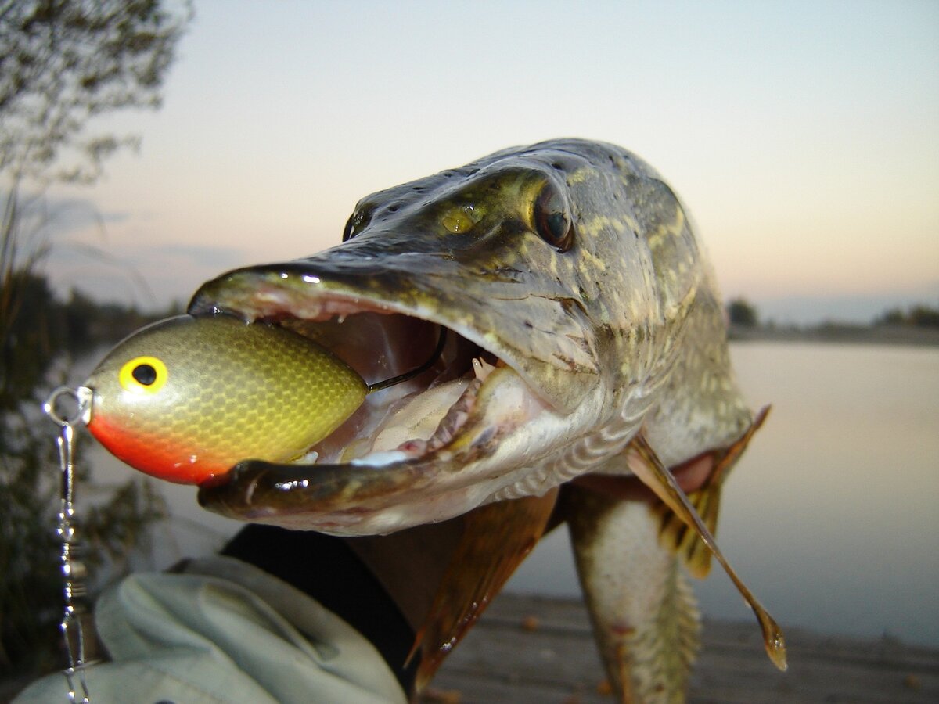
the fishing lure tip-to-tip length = 6.6 cm
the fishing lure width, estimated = 3.7 cm
